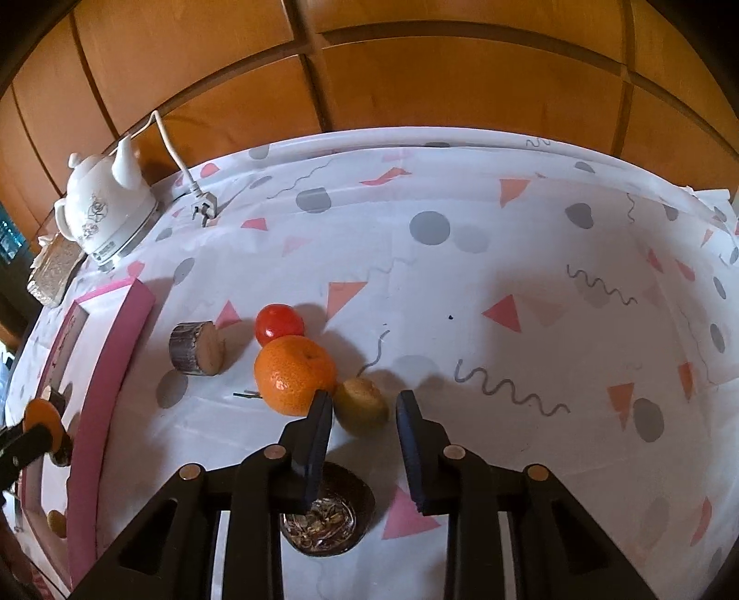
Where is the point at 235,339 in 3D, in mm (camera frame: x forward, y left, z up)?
(172, 84, -11)

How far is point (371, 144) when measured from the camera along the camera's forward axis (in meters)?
0.284

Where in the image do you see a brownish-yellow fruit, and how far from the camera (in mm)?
(360, 406), 121 mm

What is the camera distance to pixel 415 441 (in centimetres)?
8.4

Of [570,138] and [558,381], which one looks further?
[570,138]

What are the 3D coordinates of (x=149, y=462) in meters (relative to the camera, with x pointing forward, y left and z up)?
(0.127, 0.138, -0.090)

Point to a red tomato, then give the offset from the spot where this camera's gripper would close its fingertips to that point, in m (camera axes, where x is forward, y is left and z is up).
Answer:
[279, 321], offset (0.021, 0.047, 0.037)

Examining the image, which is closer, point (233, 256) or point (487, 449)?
point (487, 449)

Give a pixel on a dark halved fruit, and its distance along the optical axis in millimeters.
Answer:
[323,513], 92 millimeters

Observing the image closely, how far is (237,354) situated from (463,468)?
0.145 meters

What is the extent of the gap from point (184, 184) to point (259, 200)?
7.45 inches

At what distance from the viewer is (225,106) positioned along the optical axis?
0.260 m

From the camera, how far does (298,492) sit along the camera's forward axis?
0.065 m

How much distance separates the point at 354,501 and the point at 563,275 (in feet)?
0.619

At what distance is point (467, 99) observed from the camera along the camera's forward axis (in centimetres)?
23.0

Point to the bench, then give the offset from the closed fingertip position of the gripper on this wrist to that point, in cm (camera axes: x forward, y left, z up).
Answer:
(508, 286), offset (3.6, -9.2, 5.9)

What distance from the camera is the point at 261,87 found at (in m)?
0.242

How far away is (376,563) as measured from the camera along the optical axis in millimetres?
92

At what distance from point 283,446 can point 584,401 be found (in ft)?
0.490

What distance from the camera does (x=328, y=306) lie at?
0.580 feet

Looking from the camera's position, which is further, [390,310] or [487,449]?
[390,310]
